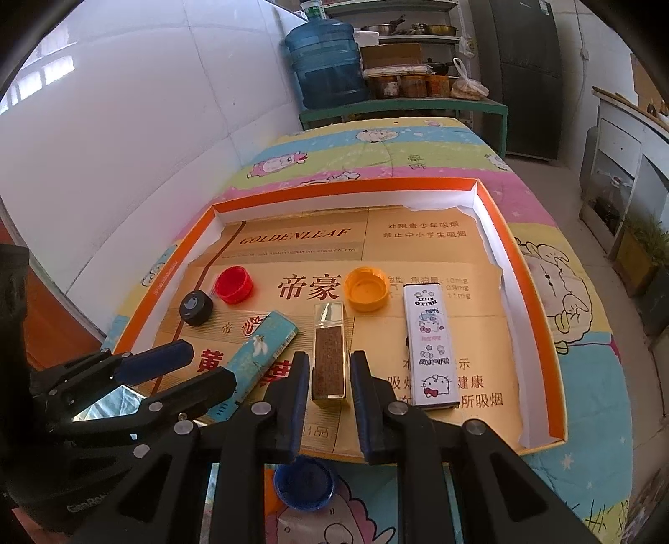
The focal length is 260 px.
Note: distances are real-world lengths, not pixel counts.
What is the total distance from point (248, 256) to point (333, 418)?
16.8 cm

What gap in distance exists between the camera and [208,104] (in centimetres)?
36.8

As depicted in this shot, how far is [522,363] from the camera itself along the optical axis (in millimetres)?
118

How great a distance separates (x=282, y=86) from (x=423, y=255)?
0.859 m

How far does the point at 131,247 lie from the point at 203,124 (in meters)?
0.280

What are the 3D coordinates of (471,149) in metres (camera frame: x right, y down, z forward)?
(0.233, -0.239, 0.334)

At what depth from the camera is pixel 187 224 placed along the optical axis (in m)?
0.359

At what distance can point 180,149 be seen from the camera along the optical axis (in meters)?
0.328

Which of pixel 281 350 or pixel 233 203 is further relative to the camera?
pixel 233 203

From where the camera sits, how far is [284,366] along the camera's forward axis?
0.510 ft

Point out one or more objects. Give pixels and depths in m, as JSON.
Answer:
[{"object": "printed cardboard liner", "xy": [292, 251], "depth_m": 0.223}, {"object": "patterned blanket", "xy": [418, 151], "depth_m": 0.350}, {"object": "gold box", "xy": [329, 354], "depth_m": 0.134}, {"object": "orange tray", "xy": [524, 287], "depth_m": 0.126}]

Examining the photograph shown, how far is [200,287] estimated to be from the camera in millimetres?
217

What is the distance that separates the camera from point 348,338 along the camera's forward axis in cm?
15.8

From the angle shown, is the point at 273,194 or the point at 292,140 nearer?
the point at 273,194

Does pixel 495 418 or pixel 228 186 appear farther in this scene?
pixel 228 186

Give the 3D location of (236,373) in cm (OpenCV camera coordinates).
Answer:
(-5.8, 4.9, 14.4)

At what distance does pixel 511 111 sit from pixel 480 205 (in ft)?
6.228

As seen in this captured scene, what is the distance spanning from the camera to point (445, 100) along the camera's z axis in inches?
26.42
